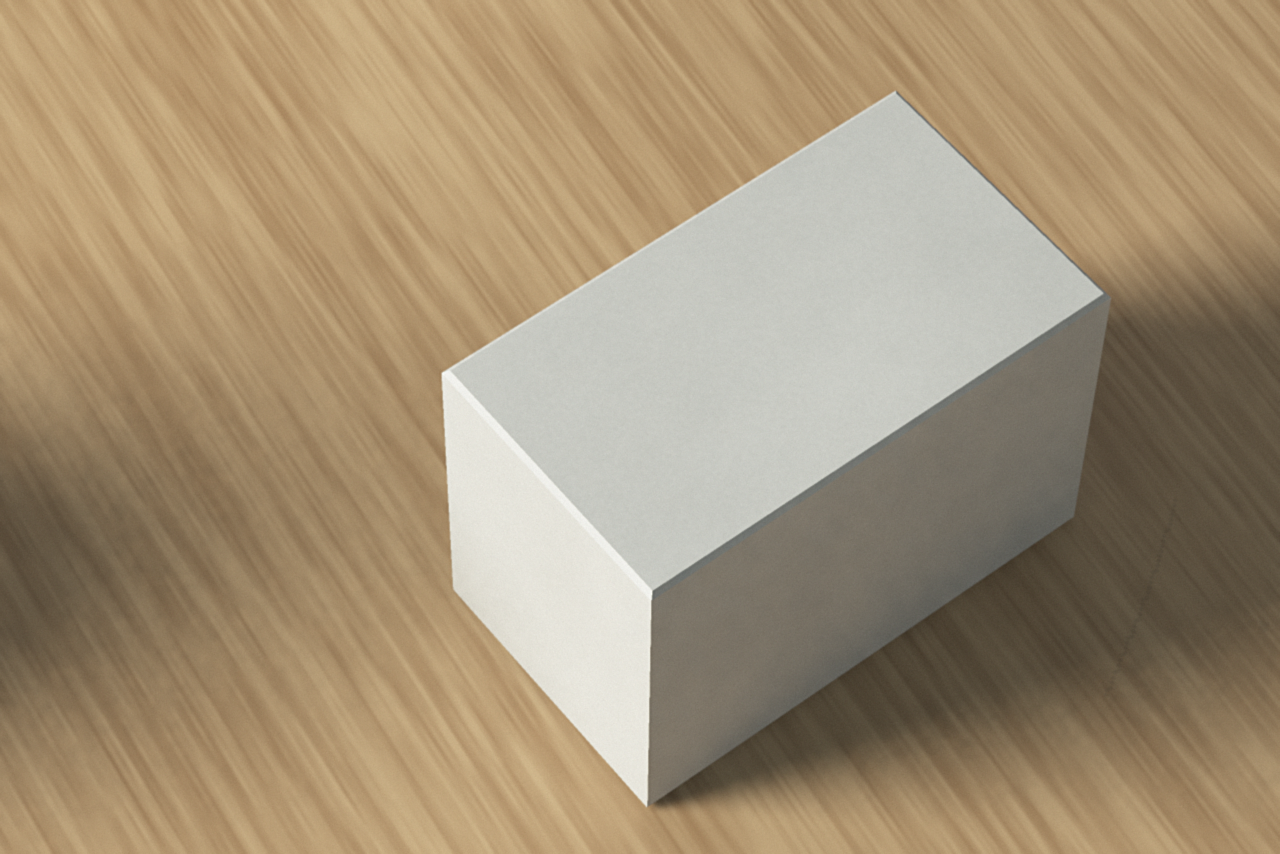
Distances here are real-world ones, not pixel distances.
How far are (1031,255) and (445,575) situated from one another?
0.340 ft

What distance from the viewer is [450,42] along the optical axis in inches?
27.24

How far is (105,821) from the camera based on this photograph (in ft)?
2.000

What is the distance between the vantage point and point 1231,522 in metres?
0.640

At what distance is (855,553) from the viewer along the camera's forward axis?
597 millimetres

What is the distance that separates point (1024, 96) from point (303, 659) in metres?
0.155

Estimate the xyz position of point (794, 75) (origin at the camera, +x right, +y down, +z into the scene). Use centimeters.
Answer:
(2.5, -5.7, 68.9)

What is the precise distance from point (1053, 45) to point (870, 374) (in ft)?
0.416

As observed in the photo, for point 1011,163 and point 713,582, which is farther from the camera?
point 1011,163

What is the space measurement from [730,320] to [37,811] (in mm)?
124

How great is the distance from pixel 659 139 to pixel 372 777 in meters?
0.125

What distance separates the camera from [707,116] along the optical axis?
0.684 metres

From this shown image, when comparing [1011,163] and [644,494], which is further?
[1011,163]

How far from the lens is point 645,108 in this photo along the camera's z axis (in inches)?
26.95

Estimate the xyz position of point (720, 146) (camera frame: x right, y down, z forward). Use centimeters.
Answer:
(1.3, -4.5, 68.0)

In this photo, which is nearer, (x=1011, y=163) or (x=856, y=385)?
(x=856, y=385)

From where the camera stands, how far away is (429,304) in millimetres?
662

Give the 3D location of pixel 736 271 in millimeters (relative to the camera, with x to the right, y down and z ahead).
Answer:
(14, -22, 594)

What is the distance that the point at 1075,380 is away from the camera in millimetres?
605

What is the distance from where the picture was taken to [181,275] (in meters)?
0.665

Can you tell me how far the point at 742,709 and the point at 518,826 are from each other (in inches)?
1.44
